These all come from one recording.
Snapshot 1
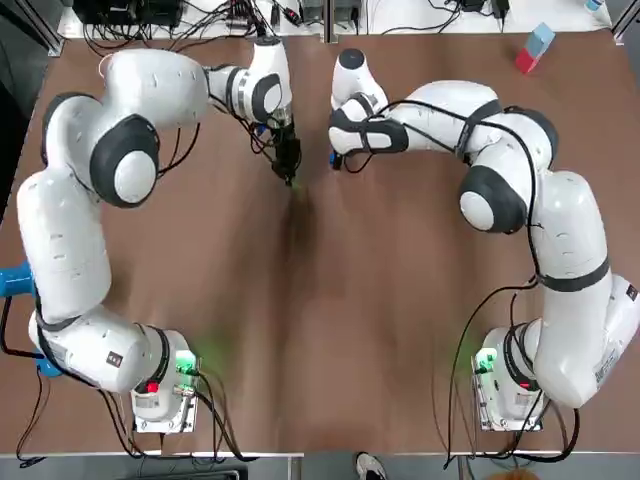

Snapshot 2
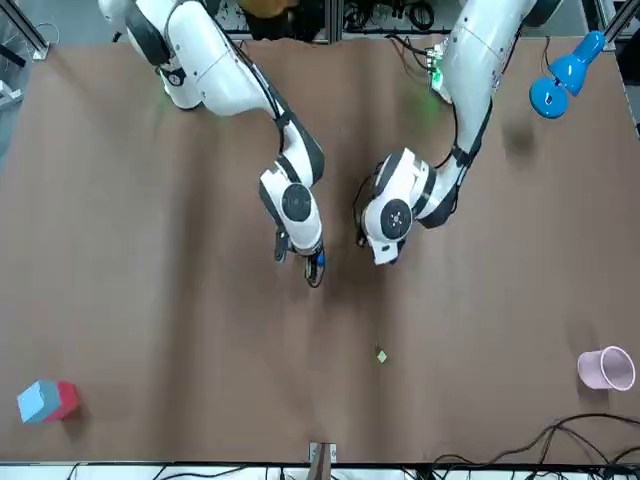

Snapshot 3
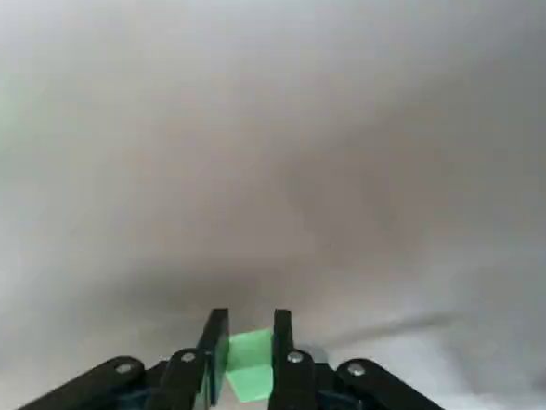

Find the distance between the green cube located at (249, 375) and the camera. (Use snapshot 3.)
approx. 13.8 cm

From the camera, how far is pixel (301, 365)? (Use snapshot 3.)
approx. 10.3 cm

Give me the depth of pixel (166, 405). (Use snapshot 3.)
approx. 7.9 cm

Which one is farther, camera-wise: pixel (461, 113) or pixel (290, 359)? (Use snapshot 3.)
pixel (461, 113)

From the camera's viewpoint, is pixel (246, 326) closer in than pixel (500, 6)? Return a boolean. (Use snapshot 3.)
false

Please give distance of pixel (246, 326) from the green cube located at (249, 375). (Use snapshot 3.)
approx. 9.0 cm

